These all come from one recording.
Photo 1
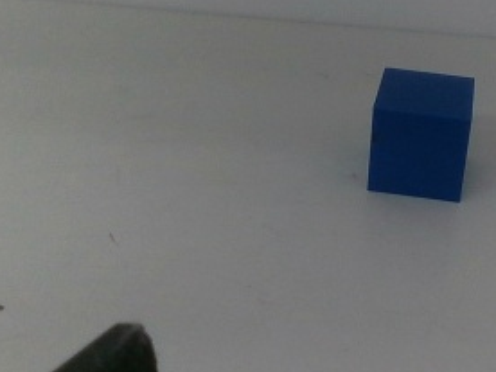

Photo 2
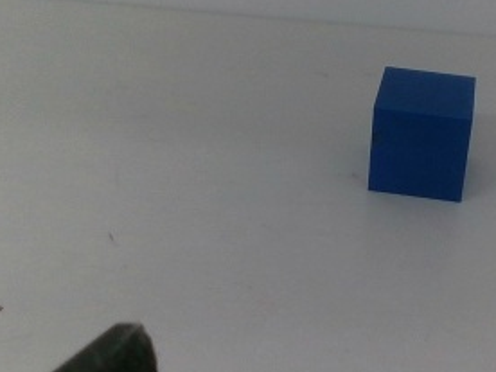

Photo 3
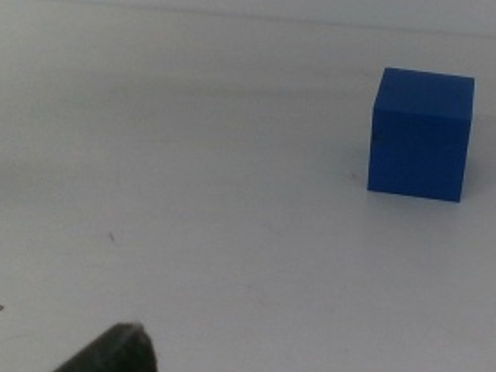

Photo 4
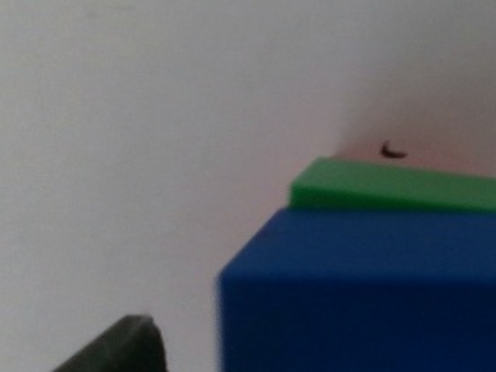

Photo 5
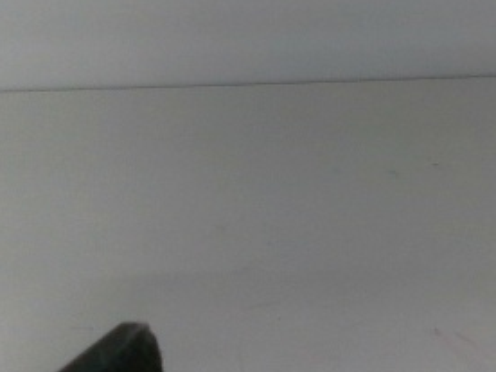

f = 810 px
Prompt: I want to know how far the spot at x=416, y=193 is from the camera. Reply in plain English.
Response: 57.7 cm from the camera.

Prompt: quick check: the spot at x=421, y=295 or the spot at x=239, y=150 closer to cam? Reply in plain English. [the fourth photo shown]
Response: The spot at x=421, y=295 is the nearer one.

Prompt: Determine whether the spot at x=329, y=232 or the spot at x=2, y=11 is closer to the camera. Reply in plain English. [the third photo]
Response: The spot at x=329, y=232, it seems.

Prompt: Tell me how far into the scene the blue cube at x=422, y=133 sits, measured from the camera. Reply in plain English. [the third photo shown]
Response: Its depth is about 41.1 cm.

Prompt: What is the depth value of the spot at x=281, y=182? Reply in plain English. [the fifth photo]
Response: Depth: 61.0 cm.

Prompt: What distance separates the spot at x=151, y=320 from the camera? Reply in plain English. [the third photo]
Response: It's roughly 35.4 cm from the lens.

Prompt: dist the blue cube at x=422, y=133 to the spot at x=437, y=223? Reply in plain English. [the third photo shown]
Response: My estimate is 4.7 cm.

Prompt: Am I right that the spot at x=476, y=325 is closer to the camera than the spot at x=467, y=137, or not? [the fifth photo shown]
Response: yes

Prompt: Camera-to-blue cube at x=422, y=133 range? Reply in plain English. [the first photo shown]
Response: Roughly 41.2 cm from the viewpoint.

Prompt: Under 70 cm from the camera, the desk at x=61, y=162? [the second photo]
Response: yes

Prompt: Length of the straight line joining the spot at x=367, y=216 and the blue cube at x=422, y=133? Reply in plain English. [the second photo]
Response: Just about 5.2 cm.

